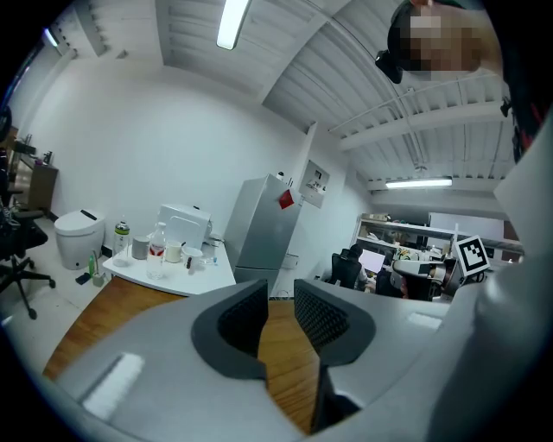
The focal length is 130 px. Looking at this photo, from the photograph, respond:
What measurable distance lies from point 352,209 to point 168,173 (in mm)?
3229

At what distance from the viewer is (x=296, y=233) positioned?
5.938ft

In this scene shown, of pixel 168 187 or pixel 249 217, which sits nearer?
pixel 249 217

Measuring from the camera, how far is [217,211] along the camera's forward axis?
1.498 metres

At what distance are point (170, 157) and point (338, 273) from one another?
2.733m

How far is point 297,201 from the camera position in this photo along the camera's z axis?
1345mm

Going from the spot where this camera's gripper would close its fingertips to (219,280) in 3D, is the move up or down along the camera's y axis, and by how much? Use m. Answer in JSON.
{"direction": "down", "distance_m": 0.265}

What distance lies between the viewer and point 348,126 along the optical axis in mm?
1724

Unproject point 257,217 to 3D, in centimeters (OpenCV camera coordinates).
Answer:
(-16.7, -1.0, 109.5)

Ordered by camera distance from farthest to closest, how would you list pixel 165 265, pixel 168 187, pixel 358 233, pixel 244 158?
1. pixel 358 233
2. pixel 244 158
3. pixel 168 187
4. pixel 165 265

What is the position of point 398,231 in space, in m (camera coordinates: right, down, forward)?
(2.694, 0.283, 2.288)

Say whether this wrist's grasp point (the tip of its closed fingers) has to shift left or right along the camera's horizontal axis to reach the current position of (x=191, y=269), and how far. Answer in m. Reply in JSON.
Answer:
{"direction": "left", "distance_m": 0.458}

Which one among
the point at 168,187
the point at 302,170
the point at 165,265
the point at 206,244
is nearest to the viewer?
the point at 165,265

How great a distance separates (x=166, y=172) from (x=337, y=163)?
100.34 inches

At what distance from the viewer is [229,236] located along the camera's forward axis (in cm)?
134.3

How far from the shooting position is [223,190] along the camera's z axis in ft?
4.946

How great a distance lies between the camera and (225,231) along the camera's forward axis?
148.3 centimetres

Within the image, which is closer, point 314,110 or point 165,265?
point 165,265

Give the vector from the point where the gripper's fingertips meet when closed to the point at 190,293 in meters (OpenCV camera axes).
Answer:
(-0.355, 0.246, 0.312)

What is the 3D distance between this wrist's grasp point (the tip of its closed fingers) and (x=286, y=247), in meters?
1.270

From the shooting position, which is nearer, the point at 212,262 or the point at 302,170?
the point at 212,262

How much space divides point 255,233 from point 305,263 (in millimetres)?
1192

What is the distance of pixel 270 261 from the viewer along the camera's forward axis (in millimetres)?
1252

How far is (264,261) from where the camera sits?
121.6 cm

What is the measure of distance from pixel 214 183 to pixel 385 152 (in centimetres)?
294.5

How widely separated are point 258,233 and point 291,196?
49.0 cm

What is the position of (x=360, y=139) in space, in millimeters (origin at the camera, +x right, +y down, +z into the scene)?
(1333, -1284, 1698)
